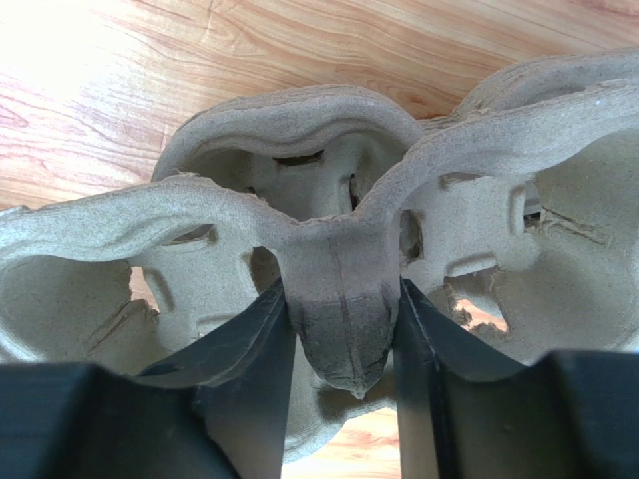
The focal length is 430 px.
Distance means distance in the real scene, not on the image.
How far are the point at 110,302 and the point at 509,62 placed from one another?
195 millimetres

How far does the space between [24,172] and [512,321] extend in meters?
0.22

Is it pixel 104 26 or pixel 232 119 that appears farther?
pixel 104 26

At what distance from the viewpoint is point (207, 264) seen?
150 mm

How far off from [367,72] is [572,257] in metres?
0.12

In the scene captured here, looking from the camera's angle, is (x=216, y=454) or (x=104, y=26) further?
(x=104, y=26)

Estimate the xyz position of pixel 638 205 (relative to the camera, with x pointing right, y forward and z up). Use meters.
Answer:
(0.096, 0.124, 0.010)

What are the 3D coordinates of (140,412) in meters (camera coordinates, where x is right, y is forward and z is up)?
(-0.018, 0.045, -0.018)

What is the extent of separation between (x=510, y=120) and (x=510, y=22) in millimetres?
113

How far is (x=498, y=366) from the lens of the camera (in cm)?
7.0

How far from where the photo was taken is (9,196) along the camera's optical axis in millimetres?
211

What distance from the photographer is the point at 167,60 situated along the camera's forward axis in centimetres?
18.6

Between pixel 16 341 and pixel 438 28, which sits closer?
pixel 16 341

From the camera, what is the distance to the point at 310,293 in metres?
0.12

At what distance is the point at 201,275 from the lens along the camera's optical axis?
15.3 centimetres

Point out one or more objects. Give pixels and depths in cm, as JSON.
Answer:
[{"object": "pulp cup carrier", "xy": [562, 199], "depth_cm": 14.5}]

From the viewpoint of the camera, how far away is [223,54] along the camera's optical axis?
18.6 cm

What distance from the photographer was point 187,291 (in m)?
0.16
